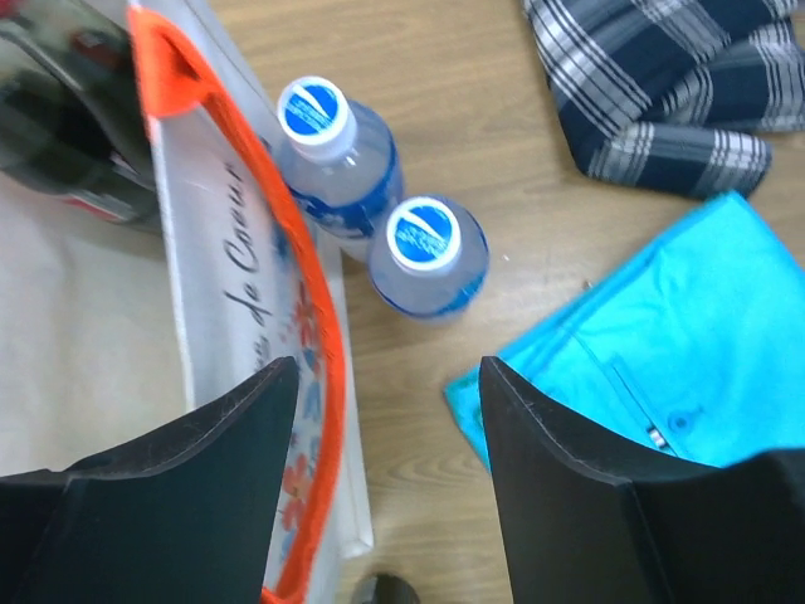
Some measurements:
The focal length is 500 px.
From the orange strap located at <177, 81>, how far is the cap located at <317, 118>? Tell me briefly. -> About 2.3in apart.
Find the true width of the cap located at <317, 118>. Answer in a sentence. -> My estimate is 1.2in.
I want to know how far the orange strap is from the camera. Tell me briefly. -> Depth: 6.6in.
